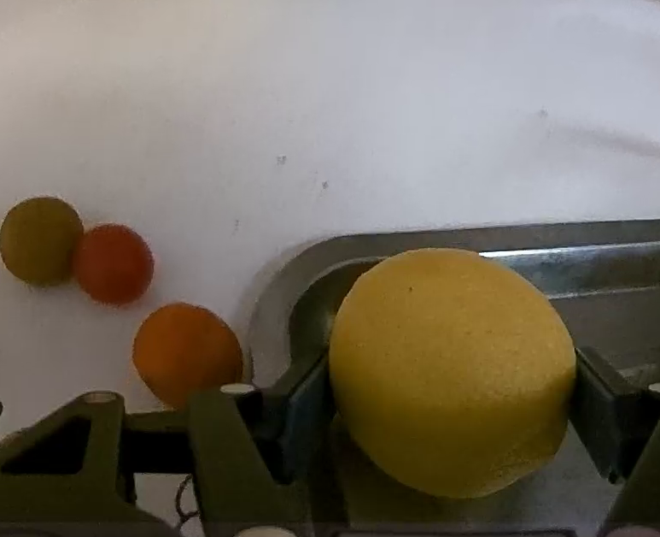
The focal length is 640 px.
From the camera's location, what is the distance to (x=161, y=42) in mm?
282

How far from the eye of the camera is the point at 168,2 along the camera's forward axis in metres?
0.307

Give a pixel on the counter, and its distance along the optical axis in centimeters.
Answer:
(411, 57), 29.3 centimeters

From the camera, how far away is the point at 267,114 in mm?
256

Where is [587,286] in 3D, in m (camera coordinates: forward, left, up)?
(0.207, -0.089, -0.007)

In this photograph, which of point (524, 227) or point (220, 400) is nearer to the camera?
point (220, 400)

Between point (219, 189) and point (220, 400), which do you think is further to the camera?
point (219, 189)

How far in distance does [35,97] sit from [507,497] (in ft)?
0.790

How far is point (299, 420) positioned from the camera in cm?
11.6

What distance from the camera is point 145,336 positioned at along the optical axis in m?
0.162

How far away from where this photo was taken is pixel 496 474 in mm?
127

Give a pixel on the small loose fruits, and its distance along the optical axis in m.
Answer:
[66,244], 0.185 m

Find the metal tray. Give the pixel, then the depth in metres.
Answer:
(623, 268), 0.207 metres

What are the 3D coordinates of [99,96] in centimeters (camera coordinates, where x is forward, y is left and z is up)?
(25.4, 10.2, 7.1)

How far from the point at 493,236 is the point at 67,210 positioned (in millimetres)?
139

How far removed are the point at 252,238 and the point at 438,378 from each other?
10.9cm

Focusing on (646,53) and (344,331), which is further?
(646,53)

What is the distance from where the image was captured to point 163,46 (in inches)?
11.03

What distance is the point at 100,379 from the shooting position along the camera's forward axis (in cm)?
17.6

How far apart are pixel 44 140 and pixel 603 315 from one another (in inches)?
8.74
